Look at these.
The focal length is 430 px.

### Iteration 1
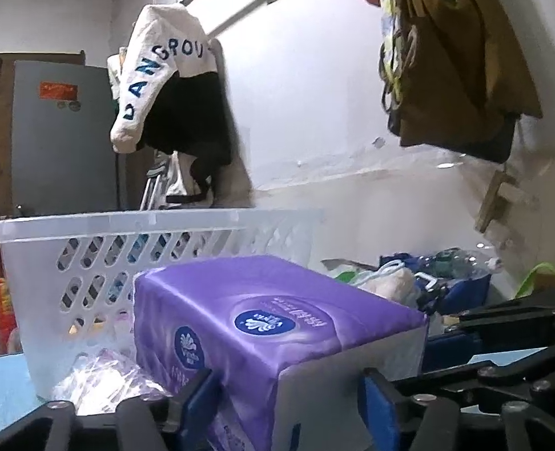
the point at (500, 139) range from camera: 71 centimeters.

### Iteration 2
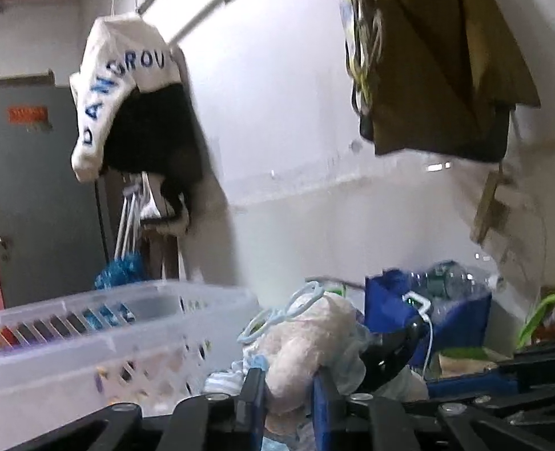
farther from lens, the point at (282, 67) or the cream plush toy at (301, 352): The point at (282, 67).
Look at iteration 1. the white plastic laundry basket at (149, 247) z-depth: 28 centimeters.
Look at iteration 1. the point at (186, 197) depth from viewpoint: 164 centimeters.
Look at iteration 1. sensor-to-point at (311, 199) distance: 129 centimeters.
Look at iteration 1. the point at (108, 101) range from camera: 273 centimeters.
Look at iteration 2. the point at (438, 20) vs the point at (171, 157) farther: The point at (171, 157).
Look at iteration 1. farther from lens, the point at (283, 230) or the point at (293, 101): The point at (293, 101).
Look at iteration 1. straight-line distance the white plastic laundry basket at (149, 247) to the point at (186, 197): 140 centimeters.
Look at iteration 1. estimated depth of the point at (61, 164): 253 centimeters.
